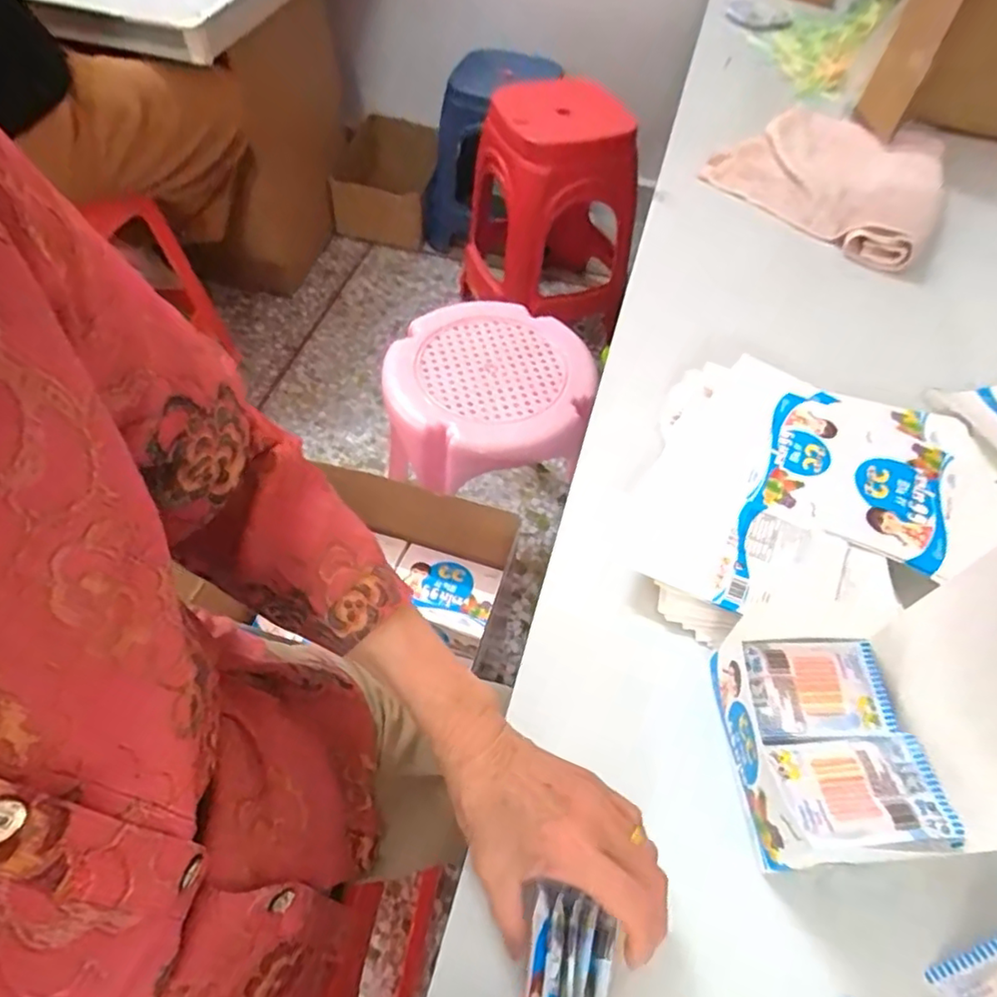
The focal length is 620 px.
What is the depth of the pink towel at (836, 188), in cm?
81.0
